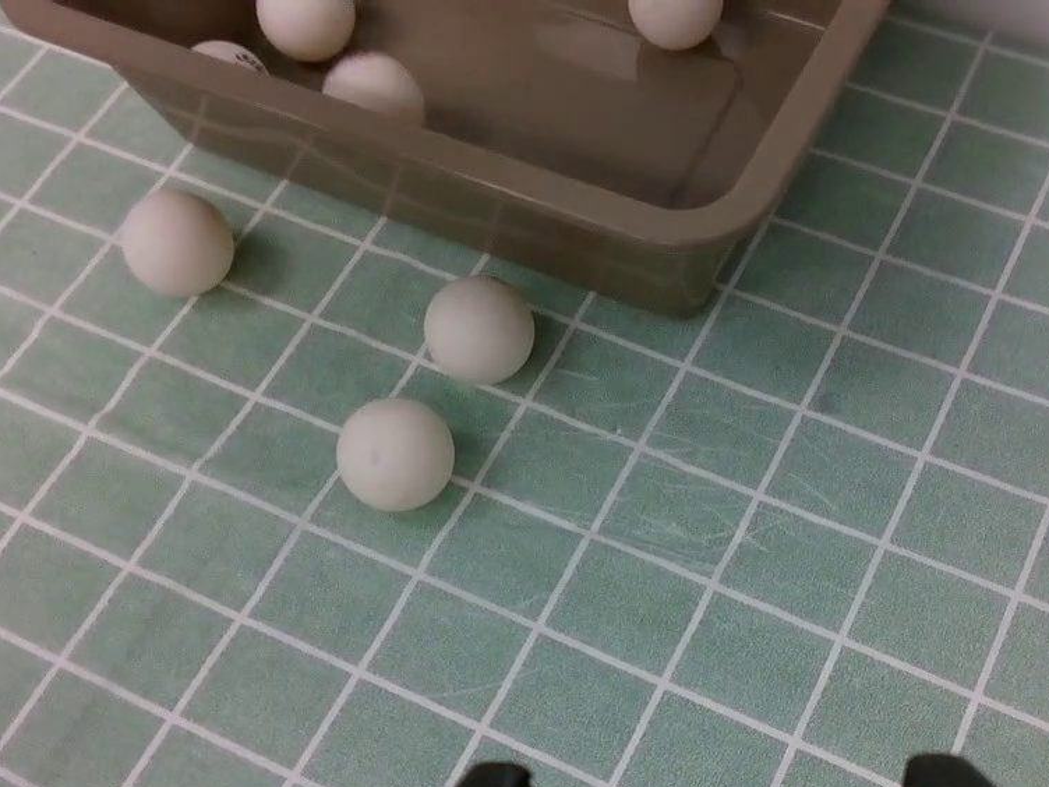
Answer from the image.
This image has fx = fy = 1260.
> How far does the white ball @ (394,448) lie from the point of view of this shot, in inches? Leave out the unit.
16.8
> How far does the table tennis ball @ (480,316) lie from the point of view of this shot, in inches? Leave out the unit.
17.8
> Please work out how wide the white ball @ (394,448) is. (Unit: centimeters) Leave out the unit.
3.9
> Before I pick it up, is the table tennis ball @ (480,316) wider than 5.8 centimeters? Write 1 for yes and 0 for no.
0
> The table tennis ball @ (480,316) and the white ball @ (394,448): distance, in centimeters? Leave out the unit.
6.0
